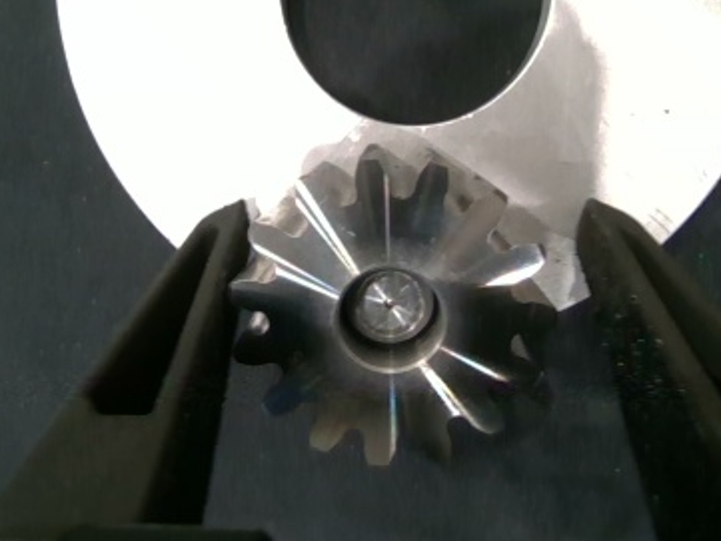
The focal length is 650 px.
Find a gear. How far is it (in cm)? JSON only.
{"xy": [386, 292], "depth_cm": 10.3}
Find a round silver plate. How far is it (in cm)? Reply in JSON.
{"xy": [618, 122], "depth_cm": 12.1}
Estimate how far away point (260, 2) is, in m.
0.12
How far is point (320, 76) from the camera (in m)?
0.13
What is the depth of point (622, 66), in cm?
11.9
